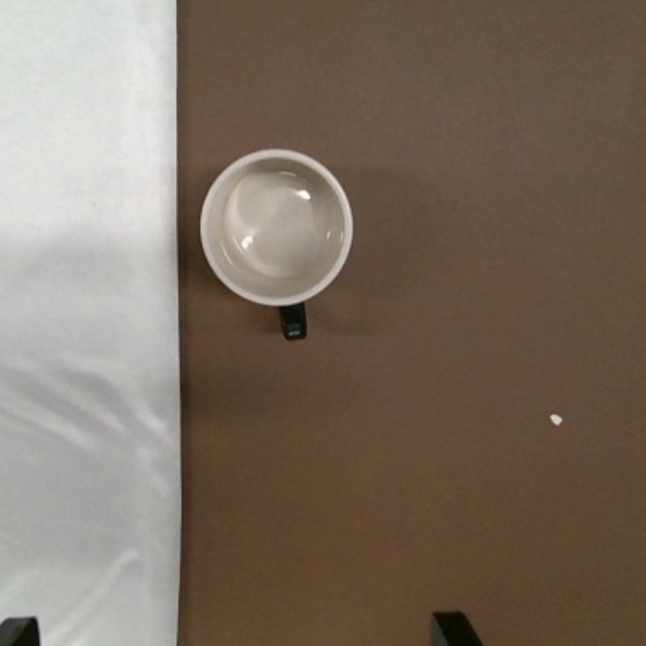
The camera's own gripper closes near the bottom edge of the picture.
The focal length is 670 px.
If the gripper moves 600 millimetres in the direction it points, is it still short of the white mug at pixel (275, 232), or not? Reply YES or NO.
NO

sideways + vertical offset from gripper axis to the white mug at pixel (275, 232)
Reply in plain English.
Move 9 millimetres right and 133 millimetres up to align with the white mug at pixel (275, 232).

